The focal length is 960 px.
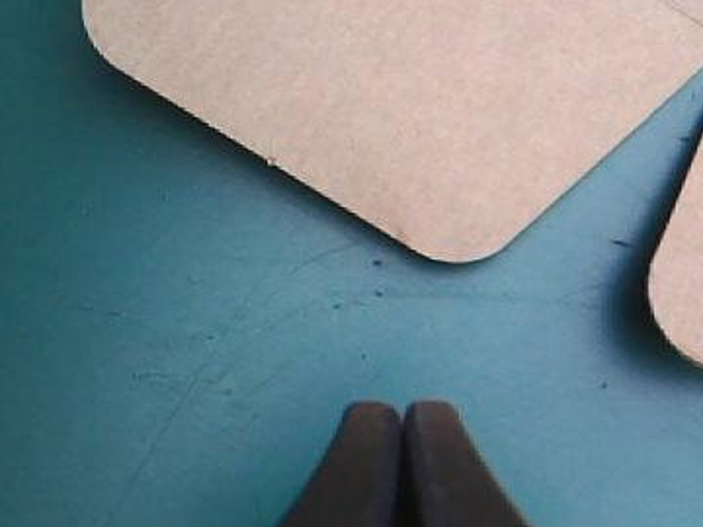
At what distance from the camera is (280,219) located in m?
0.261

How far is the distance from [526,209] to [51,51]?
137mm

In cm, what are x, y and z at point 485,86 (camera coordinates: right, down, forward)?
(3.4, -4.5, 24.5)

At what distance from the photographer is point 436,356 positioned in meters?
0.257

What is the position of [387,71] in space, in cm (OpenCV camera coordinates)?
(0.9, -4.9, 24.4)

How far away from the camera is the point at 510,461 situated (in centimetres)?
25.3

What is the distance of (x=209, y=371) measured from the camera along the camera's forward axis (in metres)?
0.256

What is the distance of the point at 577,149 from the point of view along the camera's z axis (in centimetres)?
24.5

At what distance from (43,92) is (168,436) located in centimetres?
9.9

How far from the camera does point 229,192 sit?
0.262 metres

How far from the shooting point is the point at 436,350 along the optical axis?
0.843 feet

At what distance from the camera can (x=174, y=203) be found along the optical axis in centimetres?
26.2

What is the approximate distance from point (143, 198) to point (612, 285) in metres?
0.129

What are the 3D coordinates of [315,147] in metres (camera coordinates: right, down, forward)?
(-0.009, -0.030, 0.244)

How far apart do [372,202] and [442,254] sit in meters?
0.023

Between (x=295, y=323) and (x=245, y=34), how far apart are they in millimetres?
76

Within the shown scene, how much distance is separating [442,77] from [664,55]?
5.9 cm

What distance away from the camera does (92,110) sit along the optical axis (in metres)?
0.265
